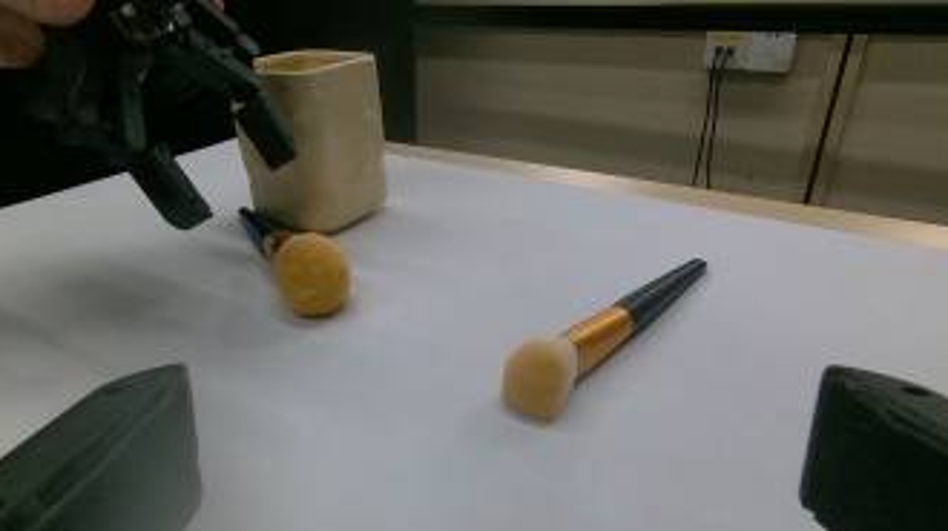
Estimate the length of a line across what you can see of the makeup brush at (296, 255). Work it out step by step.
Real size ≈ 3.4 cm
Opposite edges: (273, 268), (329, 239)
Size in pixels = √((329 − 273)² + (268 − 239)²) = 63 px
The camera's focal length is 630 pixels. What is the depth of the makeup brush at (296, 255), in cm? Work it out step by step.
Depth = focal length × real size ÷ size in pixels = 630 × 3.4 ÷ 63 = 34.0 cm
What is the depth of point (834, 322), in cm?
30.7
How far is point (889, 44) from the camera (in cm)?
118.4
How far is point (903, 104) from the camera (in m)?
1.21
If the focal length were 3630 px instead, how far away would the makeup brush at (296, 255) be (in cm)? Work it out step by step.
Depth = focal length × real size ÷ size in pixels = 3630 × 3.4 ÷ 63 = 195.9 cm
